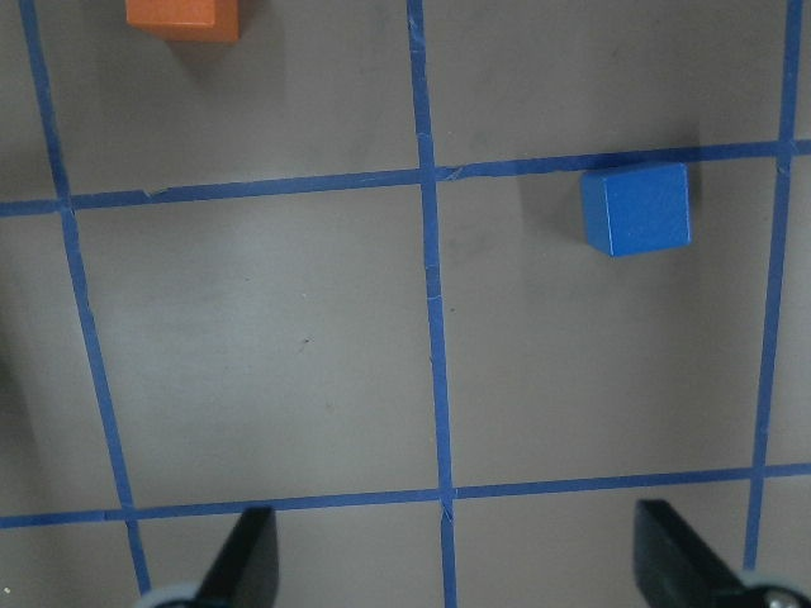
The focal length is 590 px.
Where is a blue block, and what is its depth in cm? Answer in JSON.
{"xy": [635, 205], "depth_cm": 34.4}
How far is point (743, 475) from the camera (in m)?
0.443
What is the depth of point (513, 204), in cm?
39.4
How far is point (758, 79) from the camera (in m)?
0.374
